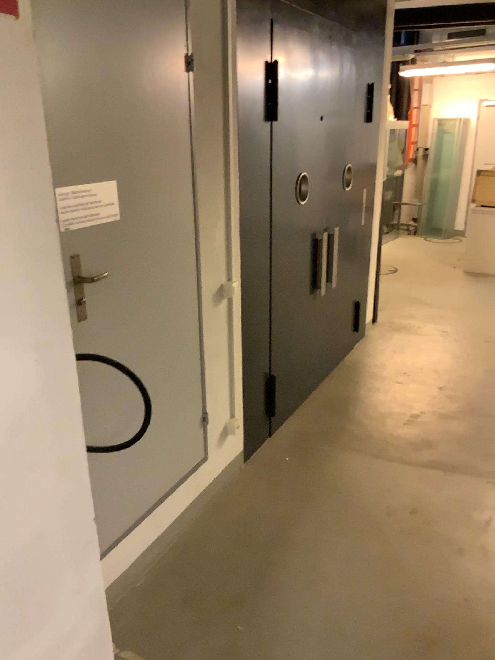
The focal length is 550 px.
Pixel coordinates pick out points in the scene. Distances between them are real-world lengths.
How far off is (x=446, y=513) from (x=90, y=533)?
83.7 inches

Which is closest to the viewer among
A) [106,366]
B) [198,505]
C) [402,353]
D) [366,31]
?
[106,366]

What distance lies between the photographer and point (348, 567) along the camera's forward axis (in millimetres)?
2502

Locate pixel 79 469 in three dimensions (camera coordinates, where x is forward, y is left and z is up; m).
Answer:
(1.26, 0.38, -0.33)

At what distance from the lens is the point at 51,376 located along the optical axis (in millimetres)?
1135

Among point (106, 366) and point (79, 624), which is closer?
point (79, 624)

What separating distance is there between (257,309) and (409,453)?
51.2 inches

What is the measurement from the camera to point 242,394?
3176 millimetres

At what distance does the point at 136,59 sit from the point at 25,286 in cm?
124

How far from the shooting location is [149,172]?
2.10m

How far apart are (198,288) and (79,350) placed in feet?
2.61

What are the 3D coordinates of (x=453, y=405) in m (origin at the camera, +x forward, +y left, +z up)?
(3.99, -1.50, -0.59)

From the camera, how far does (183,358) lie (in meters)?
2.53

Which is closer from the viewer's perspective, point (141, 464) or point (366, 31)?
point (141, 464)

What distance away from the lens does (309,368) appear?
4.07 meters

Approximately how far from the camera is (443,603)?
7.58 ft

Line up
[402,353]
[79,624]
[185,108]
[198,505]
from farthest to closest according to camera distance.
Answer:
[402,353], [198,505], [185,108], [79,624]

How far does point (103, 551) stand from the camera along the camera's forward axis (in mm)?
2240

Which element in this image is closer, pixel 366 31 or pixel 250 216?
pixel 250 216

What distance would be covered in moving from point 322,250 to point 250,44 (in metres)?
1.62

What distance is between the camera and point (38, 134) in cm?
102

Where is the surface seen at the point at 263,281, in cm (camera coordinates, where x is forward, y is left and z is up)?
(322, -10, 24)

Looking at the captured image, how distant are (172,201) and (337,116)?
211cm
